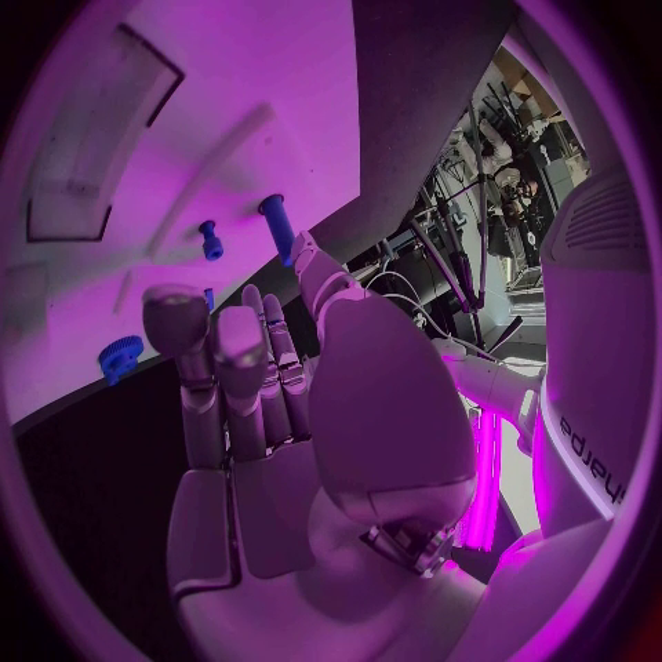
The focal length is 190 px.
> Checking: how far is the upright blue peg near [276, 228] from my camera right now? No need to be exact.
124 mm
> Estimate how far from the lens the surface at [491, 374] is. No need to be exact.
302 mm
